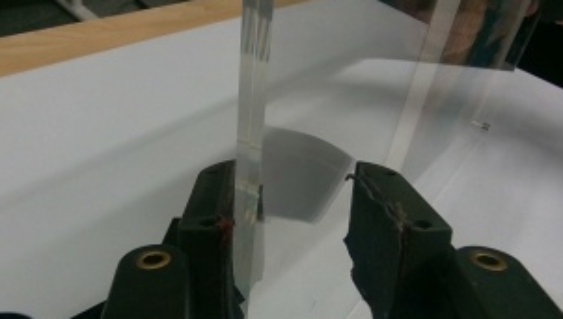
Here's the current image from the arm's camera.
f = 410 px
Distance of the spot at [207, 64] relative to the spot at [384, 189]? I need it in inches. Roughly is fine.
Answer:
approximately 11 in
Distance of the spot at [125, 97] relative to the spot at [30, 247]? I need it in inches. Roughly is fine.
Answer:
approximately 5 in
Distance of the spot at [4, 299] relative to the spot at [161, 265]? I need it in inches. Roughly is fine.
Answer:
approximately 5 in
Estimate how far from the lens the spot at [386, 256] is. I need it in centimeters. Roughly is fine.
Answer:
approximately 8 cm
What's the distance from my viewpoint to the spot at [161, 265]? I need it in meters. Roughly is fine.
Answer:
approximately 0.07 m
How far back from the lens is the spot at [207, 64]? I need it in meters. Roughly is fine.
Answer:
approximately 0.35 m
